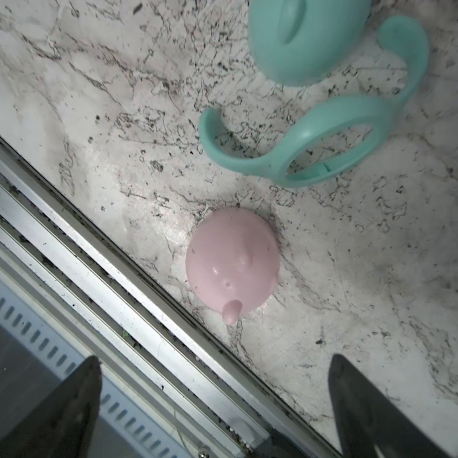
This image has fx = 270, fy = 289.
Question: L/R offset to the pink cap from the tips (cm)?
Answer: right: 0.9 cm

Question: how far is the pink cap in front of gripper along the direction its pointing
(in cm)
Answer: about 6.9 cm

